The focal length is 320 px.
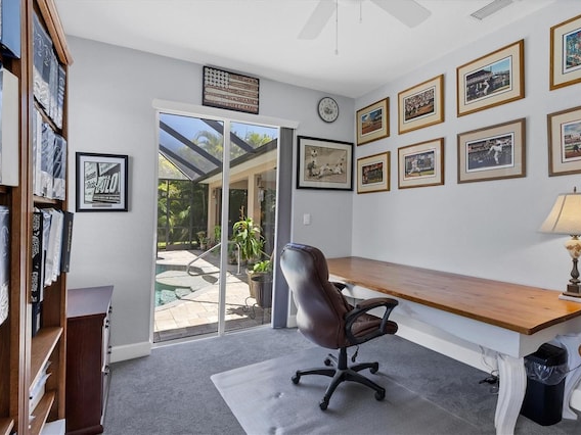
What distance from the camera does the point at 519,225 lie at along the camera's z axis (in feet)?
7.53

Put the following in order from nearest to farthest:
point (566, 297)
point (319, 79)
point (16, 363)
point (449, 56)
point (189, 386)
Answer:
point (16, 363)
point (566, 297)
point (189, 386)
point (449, 56)
point (319, 79)

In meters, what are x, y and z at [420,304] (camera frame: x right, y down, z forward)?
(0.83, 0.56, 2.00)

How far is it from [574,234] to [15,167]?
2.56 m

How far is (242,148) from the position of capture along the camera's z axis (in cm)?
337

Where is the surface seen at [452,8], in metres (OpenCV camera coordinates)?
(1.12, -1.44, 2.16)

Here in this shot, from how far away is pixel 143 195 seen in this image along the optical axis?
2816mm

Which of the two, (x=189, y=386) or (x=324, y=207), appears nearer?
(x=189, y=386)

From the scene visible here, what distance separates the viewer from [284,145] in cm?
347

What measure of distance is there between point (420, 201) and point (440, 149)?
52 centimetres

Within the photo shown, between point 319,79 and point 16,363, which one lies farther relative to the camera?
point 319,79

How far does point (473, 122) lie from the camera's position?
2.60 m

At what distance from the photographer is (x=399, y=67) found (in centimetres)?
307

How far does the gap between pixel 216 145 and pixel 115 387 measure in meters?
2.22

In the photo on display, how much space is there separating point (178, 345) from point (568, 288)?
3039 millimetres

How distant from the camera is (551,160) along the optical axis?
6.91 ft

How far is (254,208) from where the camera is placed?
345 centimetres

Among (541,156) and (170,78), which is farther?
(170,78)

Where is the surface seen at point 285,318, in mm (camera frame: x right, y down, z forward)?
(-48, 1103, 3466)

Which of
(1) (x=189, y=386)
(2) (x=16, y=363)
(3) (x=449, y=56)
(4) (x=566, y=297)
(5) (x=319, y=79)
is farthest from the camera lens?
(5) (x=319, y=79)

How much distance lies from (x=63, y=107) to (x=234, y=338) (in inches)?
94.7

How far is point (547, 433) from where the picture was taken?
1769mm

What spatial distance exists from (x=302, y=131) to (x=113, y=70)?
1.87 meters
